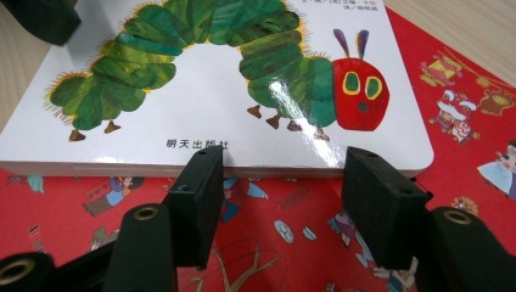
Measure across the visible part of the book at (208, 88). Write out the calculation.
Physical span ≈ 16.2 cm
Edges: (28, 88), (410, 88)
Span in pixels = 410 - 28 = 382 px
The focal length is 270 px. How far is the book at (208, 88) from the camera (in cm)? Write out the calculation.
Depth = focal length * physical span / span in pixels = 270 * 16.2 / 382 = 11.5 cm
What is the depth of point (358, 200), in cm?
8.3
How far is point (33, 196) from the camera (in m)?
0.113
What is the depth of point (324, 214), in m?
0.107
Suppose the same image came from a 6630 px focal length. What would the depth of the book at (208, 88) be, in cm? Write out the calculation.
Depth = focal length * physical span / span in pixels = 6630 * 16.2 / 382 = 281.2 cm
